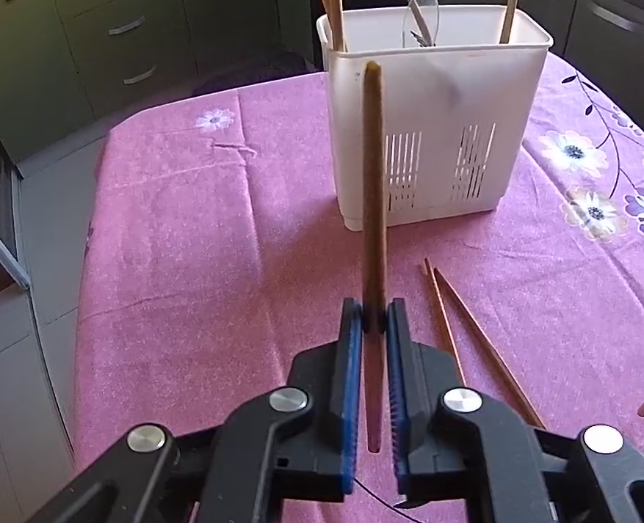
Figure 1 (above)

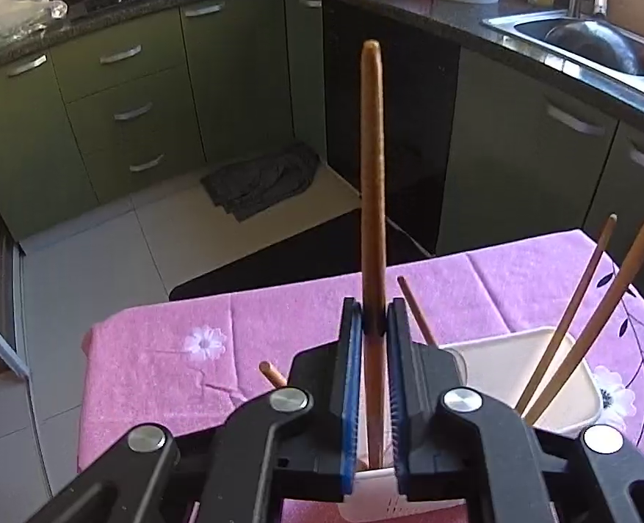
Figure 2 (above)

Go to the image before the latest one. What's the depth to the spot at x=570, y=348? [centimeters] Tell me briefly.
Looks like 27.6 centimeters.
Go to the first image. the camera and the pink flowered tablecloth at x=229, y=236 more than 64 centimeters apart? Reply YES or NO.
NO
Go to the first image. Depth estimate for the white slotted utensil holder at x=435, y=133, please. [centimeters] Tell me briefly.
The camera is 27.7 centimeters from the white slotted utensil holder at x=435, y=133.
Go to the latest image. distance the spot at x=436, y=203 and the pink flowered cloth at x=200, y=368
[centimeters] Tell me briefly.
roughly 96.2 centimeters
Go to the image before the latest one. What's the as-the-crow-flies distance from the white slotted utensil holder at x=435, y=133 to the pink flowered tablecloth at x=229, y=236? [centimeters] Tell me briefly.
About 18.1 centimeters, straight-line.
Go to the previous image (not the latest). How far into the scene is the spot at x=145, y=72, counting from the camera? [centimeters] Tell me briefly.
Approximately 158.1 centimeters.
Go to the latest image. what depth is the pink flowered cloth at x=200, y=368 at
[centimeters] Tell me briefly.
It's about 40.9 centimeters away.
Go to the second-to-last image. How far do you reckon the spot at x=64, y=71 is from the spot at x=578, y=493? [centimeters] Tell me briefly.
roughly 180.3 centimeters
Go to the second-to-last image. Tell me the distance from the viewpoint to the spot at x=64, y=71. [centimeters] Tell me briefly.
Maybe 137.3 centimeters.
